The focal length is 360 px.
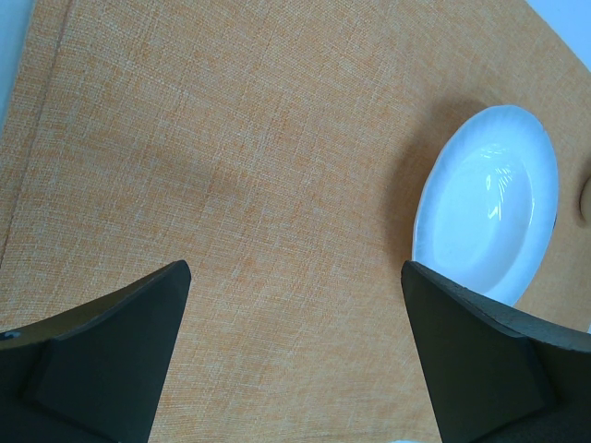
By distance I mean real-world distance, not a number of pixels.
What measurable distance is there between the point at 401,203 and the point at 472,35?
15.8 centimetres

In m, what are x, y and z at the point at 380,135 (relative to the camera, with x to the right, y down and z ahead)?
(0.064, -0.071, 0.280)

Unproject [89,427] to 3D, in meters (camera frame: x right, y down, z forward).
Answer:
(-0.047, 0.045, 0.081)

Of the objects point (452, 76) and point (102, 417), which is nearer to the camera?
point (102, 417)

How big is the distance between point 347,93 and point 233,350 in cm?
19.9

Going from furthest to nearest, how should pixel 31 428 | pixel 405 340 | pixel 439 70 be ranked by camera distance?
pixel 405 340
pixel 439 70
pixel 31 428

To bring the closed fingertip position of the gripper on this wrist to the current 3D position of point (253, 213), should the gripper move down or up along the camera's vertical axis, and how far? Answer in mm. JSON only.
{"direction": "up", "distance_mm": 26}

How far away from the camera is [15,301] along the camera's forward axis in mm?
185

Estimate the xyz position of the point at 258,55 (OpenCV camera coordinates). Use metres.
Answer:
(-0.024, -0.106, 0.222)

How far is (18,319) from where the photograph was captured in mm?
187

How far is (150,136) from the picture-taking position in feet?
0.663

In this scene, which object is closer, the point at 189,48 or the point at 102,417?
the point at 102,417

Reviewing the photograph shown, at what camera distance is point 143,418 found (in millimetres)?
108

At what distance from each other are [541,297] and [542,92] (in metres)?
0.263

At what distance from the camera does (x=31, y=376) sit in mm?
63

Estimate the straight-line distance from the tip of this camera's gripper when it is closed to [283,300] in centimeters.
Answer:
12.2

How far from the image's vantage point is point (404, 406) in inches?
14.34

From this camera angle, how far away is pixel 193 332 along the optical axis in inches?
9.31

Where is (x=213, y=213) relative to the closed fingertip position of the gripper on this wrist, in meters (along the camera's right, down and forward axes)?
(-0.051, -0.026, 0.078)

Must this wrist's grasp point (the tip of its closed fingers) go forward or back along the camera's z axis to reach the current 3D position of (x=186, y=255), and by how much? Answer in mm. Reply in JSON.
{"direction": "forward", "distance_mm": 75}

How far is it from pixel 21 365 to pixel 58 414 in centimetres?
1.7

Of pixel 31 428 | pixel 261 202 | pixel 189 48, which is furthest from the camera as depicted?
pixel 261 202

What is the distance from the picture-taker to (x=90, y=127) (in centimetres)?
18.7

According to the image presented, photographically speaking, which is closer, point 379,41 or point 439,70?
point 379,41

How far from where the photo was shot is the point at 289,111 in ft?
0.786

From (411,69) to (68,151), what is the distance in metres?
0.244
